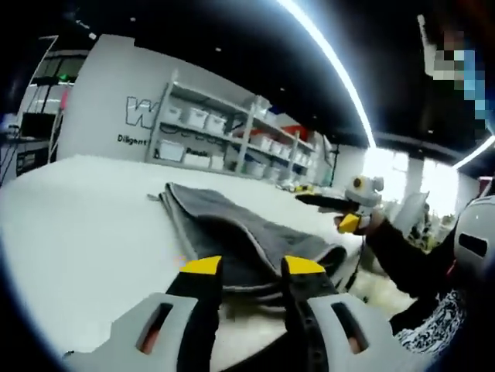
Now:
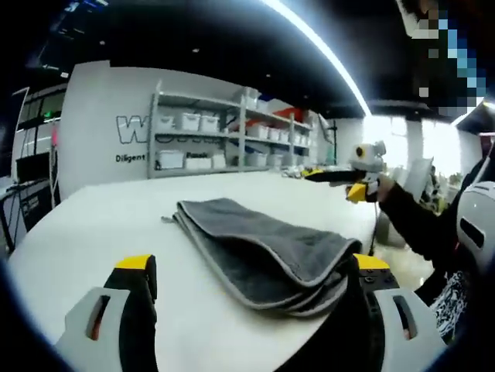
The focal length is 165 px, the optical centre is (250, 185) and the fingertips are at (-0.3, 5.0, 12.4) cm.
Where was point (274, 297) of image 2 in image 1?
[243, 282]
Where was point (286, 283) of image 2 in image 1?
[258, 272]
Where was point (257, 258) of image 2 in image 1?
[233, 241]
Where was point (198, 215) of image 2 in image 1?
[184, 197]
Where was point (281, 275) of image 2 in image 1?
[254, 261]
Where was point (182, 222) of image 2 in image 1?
[167, 201]
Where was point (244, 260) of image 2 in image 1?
[219, 242]
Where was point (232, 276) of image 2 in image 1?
[202, 253]
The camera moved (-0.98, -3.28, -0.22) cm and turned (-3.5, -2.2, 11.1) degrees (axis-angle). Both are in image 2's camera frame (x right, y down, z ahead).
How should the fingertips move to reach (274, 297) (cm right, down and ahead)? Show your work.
Same point in image 1: (243, 282)
Lens distortion: too large to triangulate
Estimated depth ~ 13.0 cm
Right of the camera ~ 2.3 cm
Down from the camera ~ 10.7 cm
Offset = (right, down, depth) - fingertips = (2.3, 10.7, 13.0) - (-0.3, 5.0, 12.4) = (2.6, 5.7, 0.6) cm
Would the fingertips close on that exact spot? no
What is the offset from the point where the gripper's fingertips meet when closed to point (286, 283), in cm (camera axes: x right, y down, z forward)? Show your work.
Same point in image 1: (258, 272)
Lens distortion: too large to triangulate
Estimated depth ~ 14.6 cm
Right of the camera ~ 3.7 cm
Down from the camera ~ 10.2 cm
Offset = (right, down, depth) - fingertips = (3.7, 10.2, 14.6) - (-0.3, 5.0, 12.4) = (4.0, 5.2, 2.2) cm
Would the fingertips close on that exact spot? no
